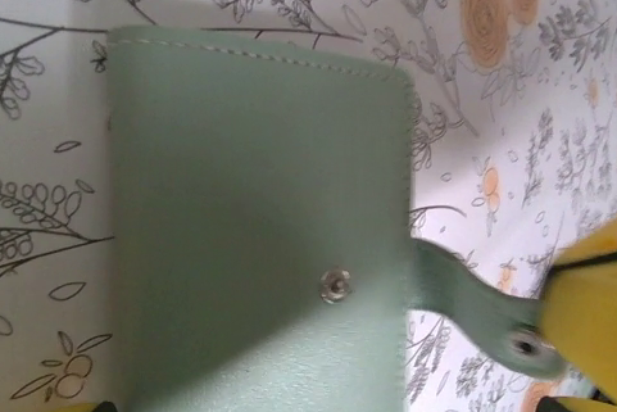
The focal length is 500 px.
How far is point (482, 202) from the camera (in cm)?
21.1
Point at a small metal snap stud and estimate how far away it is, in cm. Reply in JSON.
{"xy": [334, 284], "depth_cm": 12.0}
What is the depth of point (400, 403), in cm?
14.2
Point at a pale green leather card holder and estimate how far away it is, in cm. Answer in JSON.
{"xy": [268, 258], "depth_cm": 10.8}
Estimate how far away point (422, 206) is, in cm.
17.9
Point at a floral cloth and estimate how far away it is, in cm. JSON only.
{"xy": [534, 36], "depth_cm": 23.4}
